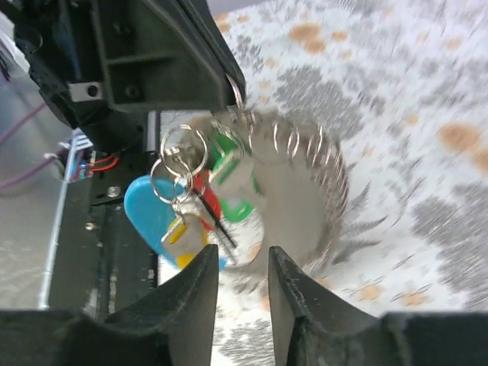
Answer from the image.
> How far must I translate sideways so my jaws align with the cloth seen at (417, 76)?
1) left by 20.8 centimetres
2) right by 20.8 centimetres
2
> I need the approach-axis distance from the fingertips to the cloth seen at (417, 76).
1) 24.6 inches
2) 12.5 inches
2
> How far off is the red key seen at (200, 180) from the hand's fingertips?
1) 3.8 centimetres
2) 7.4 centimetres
1
